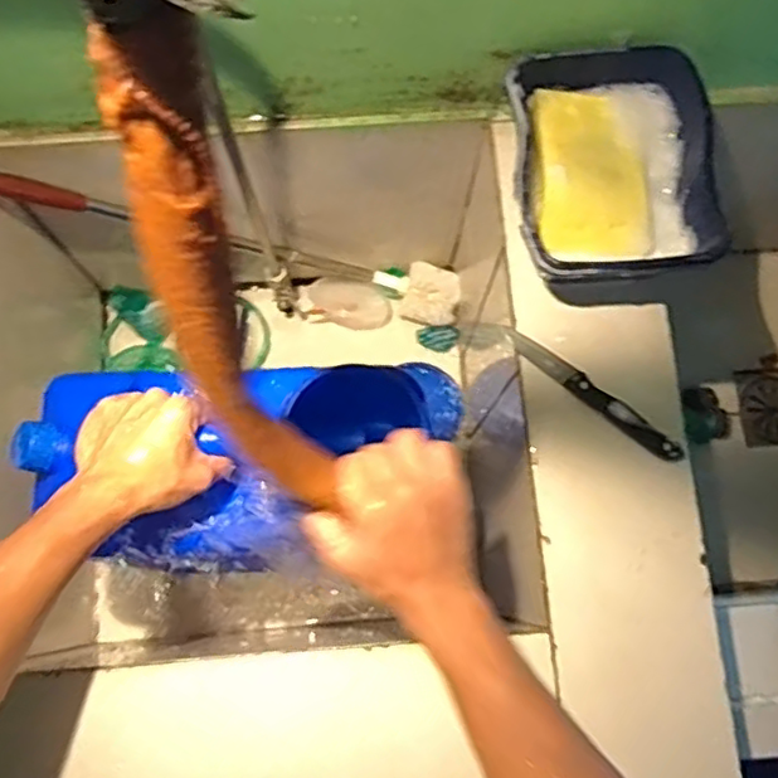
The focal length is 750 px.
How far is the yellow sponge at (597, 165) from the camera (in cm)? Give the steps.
Edges: (580, 91), (597, 261)
True size ~ 14.7 cm
Apparent size = sqrt((597 - 580)**2 + (261 - 91)**2) = 171 px
Distance = focal length * true size / apparent size = 750 * 14.7 / 171 = 64.5 cm
